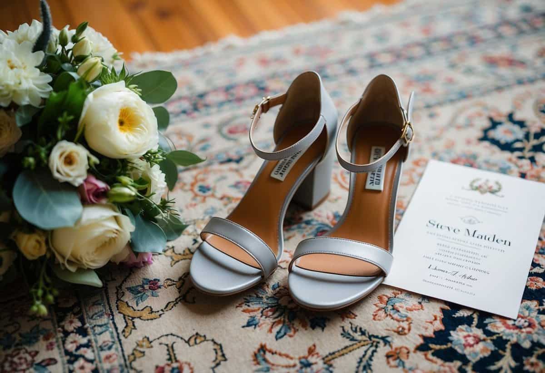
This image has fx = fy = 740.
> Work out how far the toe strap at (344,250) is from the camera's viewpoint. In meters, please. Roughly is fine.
The photo places the toe strap at (344,250) at a depth of 0.71 m.
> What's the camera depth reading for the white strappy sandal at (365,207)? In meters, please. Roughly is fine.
Seen from the camera, the white strappy sandal at (365,207) lies at a depth of 0.77 m.
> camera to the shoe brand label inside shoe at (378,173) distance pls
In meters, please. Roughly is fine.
The shoe brand label inside shoe at (378,173) sits 0.79 m from the camera.
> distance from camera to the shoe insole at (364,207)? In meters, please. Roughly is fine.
Measured from the camera, the shoe insole at (364,207) is 0.77 m away.
